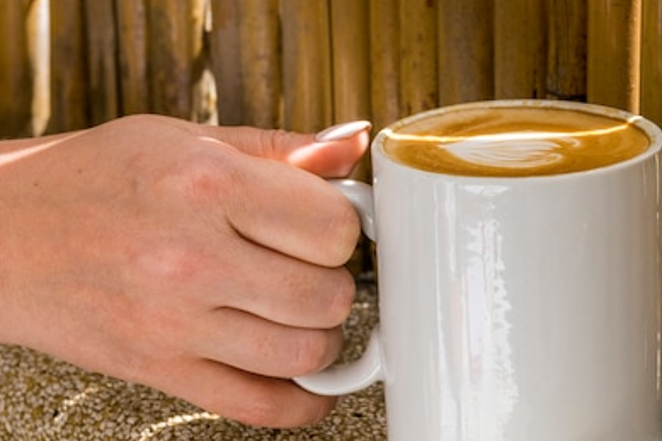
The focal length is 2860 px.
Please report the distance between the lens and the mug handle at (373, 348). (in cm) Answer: The mug handle at (373, 348) sits about 82.6 centimetres away.
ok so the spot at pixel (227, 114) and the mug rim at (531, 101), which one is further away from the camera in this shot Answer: It would be the spot at pixel (227, 114).
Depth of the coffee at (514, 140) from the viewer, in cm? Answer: Looks like 80.7 centimetres.
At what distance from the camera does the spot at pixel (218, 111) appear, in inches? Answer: About 39.4 inches from the camera.
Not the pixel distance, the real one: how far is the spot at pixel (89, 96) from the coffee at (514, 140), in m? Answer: Around 0.296 metres, point to point.
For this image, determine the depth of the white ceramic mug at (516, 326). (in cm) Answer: 78.1 centimetres or so.
